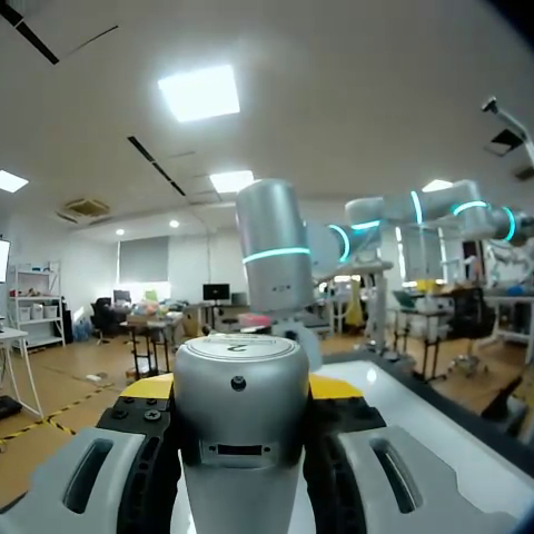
Input: Width of the grey cylinder at pixel (274, 238) please.
Output: 3.7 in
Input: I'd like the real length of the grey cylinder at pixel (274, 238), please.
Output: 7.4 in
